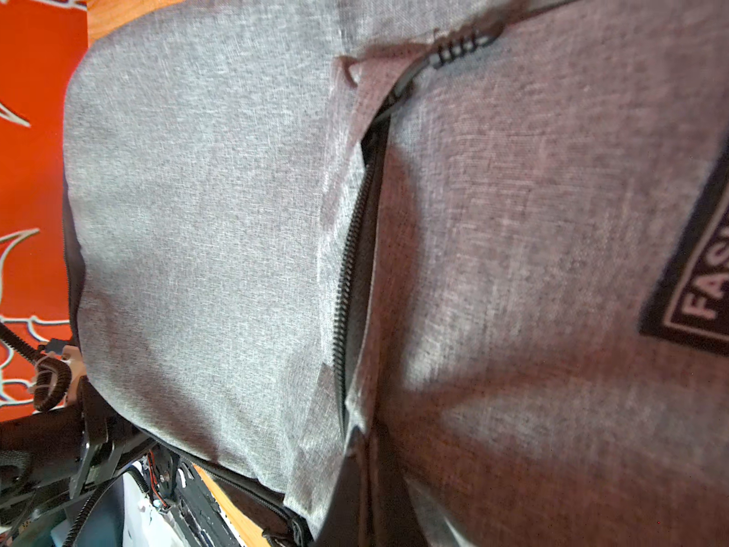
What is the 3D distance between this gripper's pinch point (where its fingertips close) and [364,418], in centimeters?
0.6

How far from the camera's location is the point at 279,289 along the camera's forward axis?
0.127 metres

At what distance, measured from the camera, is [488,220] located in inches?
2.94

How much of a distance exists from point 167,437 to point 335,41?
0.207 metres

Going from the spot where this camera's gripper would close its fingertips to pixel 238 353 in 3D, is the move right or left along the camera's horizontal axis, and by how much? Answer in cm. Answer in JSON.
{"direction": "left", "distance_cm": 6.1}

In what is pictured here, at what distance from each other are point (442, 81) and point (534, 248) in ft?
0.148

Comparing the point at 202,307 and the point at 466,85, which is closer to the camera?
the point at 466,85

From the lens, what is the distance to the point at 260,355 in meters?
0.139

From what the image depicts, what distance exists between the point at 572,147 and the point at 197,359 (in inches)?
7.27

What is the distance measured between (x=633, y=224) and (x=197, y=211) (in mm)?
164

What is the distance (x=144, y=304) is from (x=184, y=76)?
126 mm

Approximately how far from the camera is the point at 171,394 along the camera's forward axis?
0.185 m

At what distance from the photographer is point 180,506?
1.403 feet

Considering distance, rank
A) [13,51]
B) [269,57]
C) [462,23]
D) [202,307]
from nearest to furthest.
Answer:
[462,23]
[269,57]
[202,307]
[13,51]

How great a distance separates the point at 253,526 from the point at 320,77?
37.5cm

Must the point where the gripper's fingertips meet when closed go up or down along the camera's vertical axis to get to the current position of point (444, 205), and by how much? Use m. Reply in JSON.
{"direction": "up", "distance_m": 0.065}

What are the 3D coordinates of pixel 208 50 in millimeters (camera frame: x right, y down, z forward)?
(-62, -84, 122)

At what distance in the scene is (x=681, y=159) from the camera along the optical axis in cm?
5.9

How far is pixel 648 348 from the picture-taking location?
6.4 centimetres

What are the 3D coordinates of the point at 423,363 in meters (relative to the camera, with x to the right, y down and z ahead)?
(0.019, 0.027, 0.100)

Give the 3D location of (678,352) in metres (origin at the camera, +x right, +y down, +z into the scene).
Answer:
(0.064, 0.015, 0.061)

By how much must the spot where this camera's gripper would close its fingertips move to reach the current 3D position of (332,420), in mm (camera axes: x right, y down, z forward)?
(-13, 5, 25)

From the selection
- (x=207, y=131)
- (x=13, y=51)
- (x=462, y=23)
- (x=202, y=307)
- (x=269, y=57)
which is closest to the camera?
(x=462, y=23)

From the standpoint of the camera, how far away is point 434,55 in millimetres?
75

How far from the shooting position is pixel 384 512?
0.063m

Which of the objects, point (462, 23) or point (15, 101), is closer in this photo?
point (462, 23)
